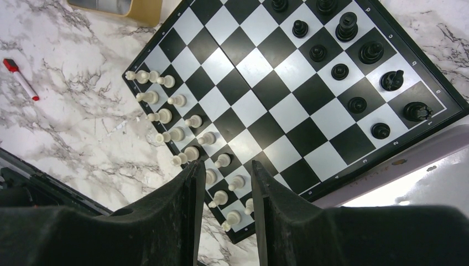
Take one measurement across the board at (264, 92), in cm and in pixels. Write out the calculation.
True size ≈ 28.6 cm
Opposite edges: (169, 147), (392, 18)
Apparent size = √((392 - 169)² + (147 - 18)²) = 258 px
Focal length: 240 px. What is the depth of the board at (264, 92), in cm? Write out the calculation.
Depth = focal length × true size / apparent size = 240 × 28.6 / 258 = 26.6 cm
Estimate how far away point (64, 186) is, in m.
0.460
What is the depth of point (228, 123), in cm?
28.9
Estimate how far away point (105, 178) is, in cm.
41.1
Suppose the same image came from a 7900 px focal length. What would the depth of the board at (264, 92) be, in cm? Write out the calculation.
Depth = focal length × true size / apparent size = 7900 × 28.6 / 258 = 875.7 cm
